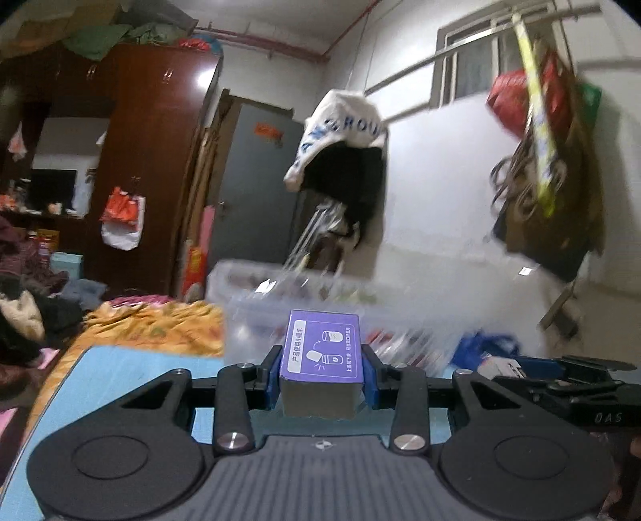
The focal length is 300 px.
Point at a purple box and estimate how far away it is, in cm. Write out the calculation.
Pixel: (321, 370)
Edge pixels: (281, 362), (361, 367)
Apparent size = √((361 - 281)² + (367 - 362)²) = 80 px
Real size ≈ 3.5 cm
Distance = focal length × real size / apparent size = 300 × 3.5 / 80 = 13.1 cm
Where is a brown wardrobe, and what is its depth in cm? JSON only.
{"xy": [154, 91], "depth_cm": 175.9}
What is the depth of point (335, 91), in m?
1.292
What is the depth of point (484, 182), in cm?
87.5
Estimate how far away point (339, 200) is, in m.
1.382
